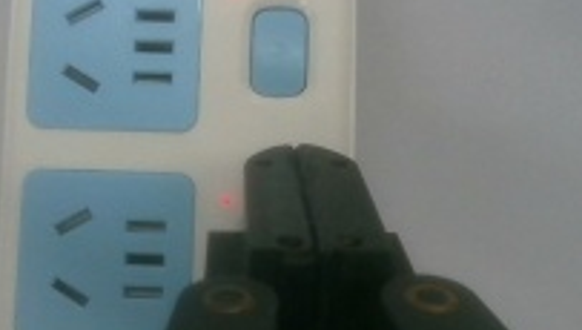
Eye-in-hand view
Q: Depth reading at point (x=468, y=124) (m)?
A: 0.158 m
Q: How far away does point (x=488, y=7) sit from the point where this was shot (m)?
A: 0.161 m
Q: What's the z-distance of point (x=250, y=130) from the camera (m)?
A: 0.123 m
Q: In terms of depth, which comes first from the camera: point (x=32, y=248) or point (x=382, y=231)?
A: point (x=382, y=231)
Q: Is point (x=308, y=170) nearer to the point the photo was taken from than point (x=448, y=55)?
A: yep
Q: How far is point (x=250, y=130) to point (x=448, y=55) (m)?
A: 0.062 m
